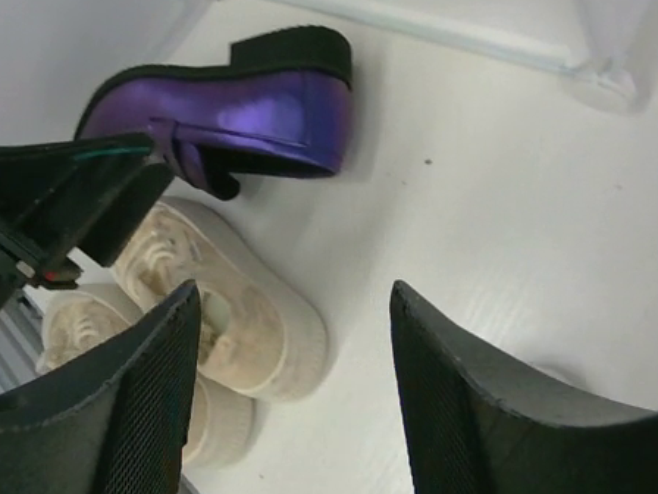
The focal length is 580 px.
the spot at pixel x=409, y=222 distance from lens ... 41.5 centimeters
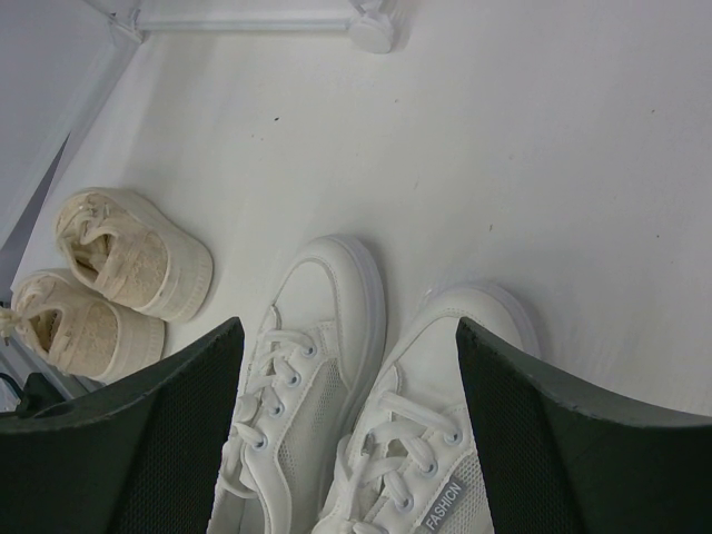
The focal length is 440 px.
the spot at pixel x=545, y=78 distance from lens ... 27.8 centimeters
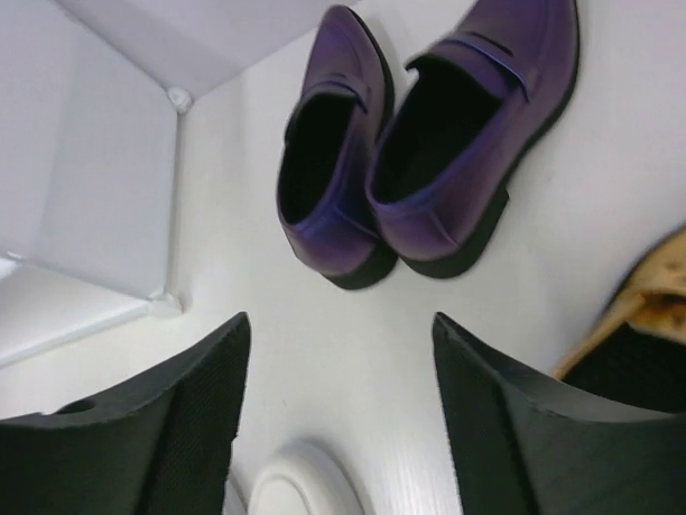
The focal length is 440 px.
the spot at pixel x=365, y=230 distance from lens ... 32.5 centimeters
